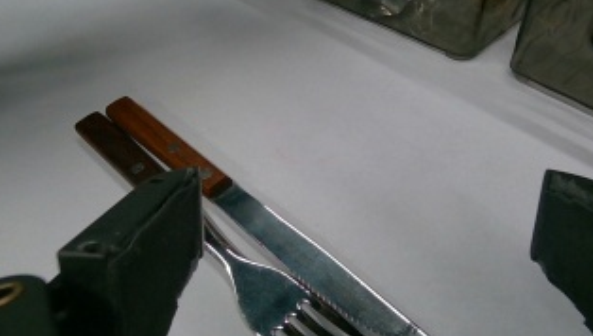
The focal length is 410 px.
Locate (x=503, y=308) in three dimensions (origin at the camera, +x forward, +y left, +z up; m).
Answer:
(0.136, -0.071, -0.048)

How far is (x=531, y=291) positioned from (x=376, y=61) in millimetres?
151

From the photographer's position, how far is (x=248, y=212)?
18.0cm

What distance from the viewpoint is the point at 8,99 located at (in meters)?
0.28

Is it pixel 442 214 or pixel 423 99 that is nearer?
pixel 442 214

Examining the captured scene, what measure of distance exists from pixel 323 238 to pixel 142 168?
9.3 cm

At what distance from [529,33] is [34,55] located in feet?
1.09

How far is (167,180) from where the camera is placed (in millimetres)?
86

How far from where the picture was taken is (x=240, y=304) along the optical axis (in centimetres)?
15.4

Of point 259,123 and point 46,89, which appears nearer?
point 259,123

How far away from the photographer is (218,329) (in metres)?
0.15

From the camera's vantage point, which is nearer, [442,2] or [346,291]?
[346,291]

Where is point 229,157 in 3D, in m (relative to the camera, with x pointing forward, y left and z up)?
(0.208, 0.033, 0.005)

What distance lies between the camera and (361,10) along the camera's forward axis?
0.877ft

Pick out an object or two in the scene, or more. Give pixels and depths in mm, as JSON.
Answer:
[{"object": "knife", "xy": [303, 265], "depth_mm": 160}, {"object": "fork", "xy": [252, 293], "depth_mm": 156}]

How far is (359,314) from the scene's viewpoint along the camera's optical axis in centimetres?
14.4

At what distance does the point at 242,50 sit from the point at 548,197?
224 mm

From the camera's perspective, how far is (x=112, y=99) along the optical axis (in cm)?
26.0
